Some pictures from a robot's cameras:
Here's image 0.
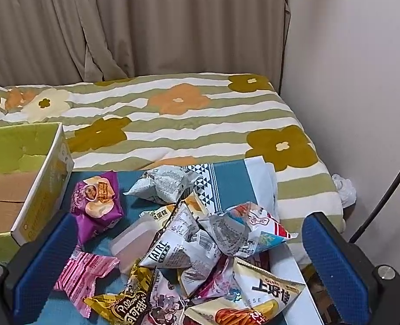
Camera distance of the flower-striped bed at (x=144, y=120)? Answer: It's roughly 108.6 centimetres from the lens.
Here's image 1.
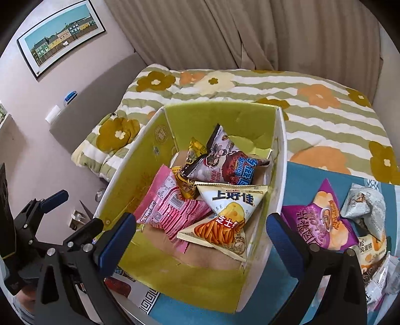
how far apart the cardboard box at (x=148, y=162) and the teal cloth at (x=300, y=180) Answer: They're about 32.7 centimetres apart.
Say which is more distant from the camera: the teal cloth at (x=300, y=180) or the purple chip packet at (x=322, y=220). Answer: The farther one is the teal cloth.
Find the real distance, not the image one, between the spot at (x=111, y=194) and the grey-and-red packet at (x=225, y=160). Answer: Looks like 20.8 centimetres.
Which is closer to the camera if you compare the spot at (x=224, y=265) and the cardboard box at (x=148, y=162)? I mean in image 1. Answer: Looks like the spot at (x=224, y=265).
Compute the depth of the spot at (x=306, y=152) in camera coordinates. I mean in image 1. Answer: That's 49.0 centimetres.
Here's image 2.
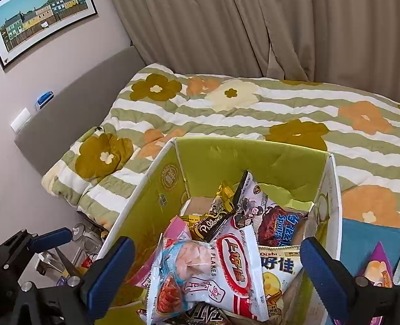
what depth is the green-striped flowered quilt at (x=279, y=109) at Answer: About 83.4 centimetres from the camera.
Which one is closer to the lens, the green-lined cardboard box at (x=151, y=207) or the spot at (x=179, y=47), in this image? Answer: The green-lined cardboard box at (x=151, y=207) is nearer the lens.
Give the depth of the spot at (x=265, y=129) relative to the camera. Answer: Approximately 75.6 centimetres.
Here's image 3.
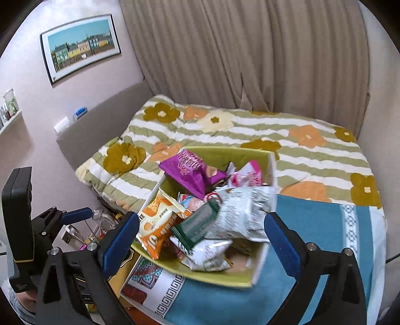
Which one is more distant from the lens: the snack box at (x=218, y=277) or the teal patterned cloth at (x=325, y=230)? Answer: The teal patterned cloth sits farther back.
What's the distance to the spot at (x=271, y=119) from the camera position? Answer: About 100.6 centimetres from the camera.
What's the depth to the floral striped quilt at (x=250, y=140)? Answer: 91.3 centimetres or so.
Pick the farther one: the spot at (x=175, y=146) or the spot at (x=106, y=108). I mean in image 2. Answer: The spot at (x=106, y=108) is the farther one.
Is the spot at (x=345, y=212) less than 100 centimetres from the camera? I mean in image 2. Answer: yes
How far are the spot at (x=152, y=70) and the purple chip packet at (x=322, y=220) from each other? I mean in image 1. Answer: It's about 140.4 centimetres.
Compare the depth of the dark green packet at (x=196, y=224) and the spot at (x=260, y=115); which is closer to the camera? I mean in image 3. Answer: That's the dark green packet at (x=196, y=224).
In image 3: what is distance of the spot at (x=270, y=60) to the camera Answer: Roughly 86.8 centimetres.
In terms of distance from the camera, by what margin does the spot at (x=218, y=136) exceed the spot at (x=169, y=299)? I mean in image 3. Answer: by 73.7 centimetres
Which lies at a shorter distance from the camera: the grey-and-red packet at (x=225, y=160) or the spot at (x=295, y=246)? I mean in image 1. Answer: The spot at (x=295, y=246), it seems.
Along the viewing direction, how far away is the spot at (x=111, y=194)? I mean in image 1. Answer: It's 23.8 centimetres away.
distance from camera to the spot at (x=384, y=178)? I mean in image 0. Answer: Roughly 72.3 centimetres from the viewpoint.
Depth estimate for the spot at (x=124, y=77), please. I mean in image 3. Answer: Somewhere near 115.1 centimetres.
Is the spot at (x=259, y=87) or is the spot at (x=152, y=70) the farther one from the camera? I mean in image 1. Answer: The spot at (x=152, y=70) is further.
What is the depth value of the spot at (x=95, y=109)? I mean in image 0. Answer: It's 117.4 centimetres away.
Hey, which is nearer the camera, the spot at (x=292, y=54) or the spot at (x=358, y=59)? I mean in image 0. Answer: It looks like the spot at (x=358, y=59) is nearer.
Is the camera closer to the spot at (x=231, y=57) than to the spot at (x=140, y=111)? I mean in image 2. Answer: no
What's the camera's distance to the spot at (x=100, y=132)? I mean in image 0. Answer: Maybe 101.6 centimetres.
